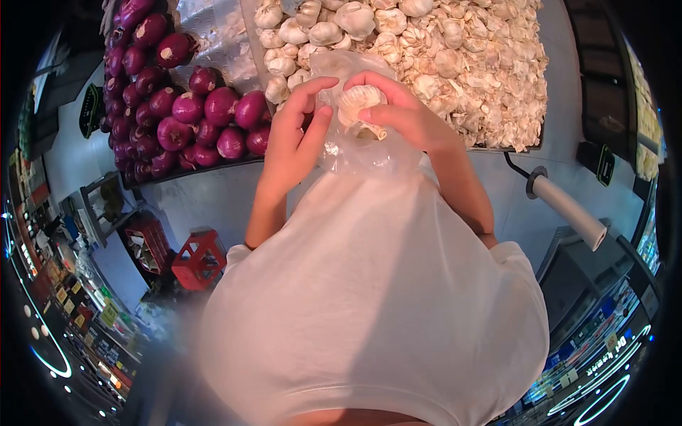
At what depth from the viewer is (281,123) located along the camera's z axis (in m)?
0.211

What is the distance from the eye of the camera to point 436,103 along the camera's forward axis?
370mm

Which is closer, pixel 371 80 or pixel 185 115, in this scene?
pixel 371 80

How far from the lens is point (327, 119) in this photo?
23.9cm

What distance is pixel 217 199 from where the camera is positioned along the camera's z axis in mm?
1686

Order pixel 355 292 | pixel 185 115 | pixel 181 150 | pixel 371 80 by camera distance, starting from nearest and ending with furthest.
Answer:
pixel 355 292 → pixel 371 80 → pixel 185 115 → pixel 181 150

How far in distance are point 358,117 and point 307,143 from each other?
63 millimetres

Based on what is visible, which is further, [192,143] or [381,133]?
[192,143]

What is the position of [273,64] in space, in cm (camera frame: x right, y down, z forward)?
(-11.7, -26.1, 30.3)

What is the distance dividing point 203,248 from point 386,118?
7.095 ft

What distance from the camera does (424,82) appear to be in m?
0.327

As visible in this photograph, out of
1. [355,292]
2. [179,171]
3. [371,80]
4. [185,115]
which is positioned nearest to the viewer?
[355,292]

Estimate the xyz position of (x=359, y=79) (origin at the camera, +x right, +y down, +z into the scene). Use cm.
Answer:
(2.2, -15.8, 22.3)

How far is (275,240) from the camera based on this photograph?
28.0cm

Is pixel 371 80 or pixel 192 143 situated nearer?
pixel 371 80

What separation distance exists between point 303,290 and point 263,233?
0.163 m

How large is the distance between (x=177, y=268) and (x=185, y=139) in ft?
5.586

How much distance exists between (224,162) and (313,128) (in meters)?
0.395

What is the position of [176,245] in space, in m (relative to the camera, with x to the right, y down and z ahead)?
(-1.821, 0.354, 1.903)

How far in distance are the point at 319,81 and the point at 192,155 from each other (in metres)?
0.472

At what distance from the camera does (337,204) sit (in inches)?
11.52

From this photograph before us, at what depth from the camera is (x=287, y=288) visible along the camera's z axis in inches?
8.14

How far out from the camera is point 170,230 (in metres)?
1.823
